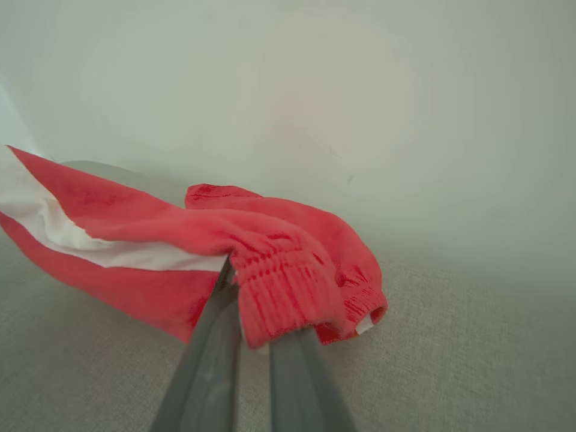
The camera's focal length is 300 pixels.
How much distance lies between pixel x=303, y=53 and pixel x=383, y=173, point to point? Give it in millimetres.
178 millimeters or so.
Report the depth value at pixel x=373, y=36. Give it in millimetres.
Approximately 330 millimeters.
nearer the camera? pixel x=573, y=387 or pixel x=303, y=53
Pixel x=573, y=387 is the nearer one.
